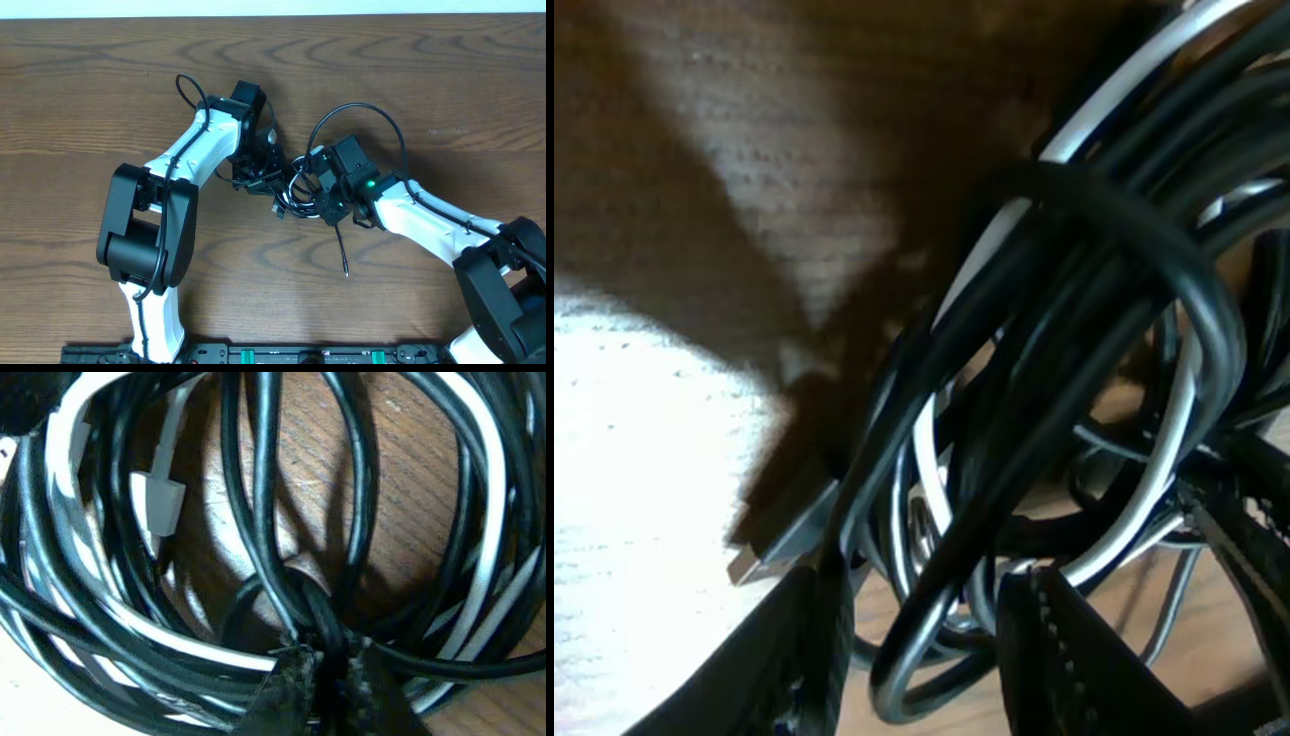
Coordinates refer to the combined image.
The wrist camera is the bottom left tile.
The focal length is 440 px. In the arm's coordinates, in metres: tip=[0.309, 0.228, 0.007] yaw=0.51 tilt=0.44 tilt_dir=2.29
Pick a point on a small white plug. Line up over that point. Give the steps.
Small white plug: at (155, 500)
Spot straight below the gripper: (325, 656)
Offset right in the picture ≈ -0.041 m
Offset up in the picture ≈ 0.039 m
Picture right, in the arm's axes = (cos(yaw), sin(yaw)) = (cos(0.51), sin(0.51)) = (0.873, 0.488)
Picture up, in the arm's axes = (-sin(yaw), cos(yaw)) = (-0.488, 0.873)
Move = offset right * picture right + offset up * picture up = -0.041 * (0.873, 0.488) + 0.039 * (-0.488, 0.873) = (-0.055, 0.014) m
New position = tip + move = (0.309, 0.228) + (-0.055, 0.014) = (0.254, 0.242) m
Distance to move = sqrt((-0.055)^2 + 0.014^2) = 0.057 m
Lined up already (within 0.02 m)? 0.057 >= 0.02, so no
